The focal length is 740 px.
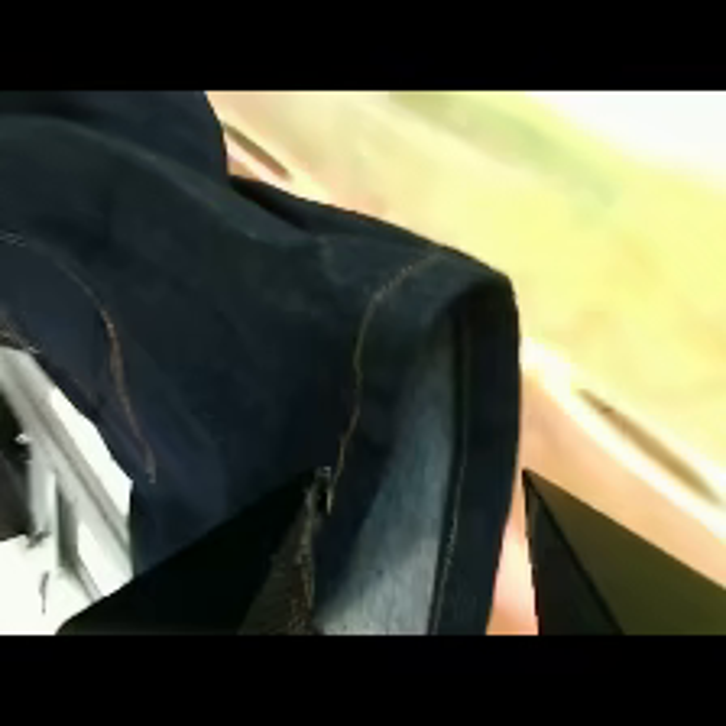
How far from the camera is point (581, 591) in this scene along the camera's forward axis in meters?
0.12

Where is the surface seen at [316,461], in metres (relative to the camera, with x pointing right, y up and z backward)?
(0.000, -0.014, -0.177)

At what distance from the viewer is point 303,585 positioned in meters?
0.15

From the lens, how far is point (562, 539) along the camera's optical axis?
5.09 inches

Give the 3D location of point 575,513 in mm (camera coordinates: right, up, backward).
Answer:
(48, -20, -137)

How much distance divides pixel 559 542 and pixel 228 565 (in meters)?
0.06

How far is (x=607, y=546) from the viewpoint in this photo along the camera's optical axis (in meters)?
0.12

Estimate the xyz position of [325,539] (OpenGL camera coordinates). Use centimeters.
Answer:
(0.2, -3.0, -16.4)

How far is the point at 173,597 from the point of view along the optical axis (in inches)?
4.18

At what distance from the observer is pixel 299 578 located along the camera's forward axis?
5.69 inches

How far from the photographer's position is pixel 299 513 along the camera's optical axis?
140mm

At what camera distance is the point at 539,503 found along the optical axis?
0.14 meters

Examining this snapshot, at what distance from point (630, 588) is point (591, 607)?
0.037 feet

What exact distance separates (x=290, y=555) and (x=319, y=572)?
1.09 inches

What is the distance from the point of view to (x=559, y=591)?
5.25 inches
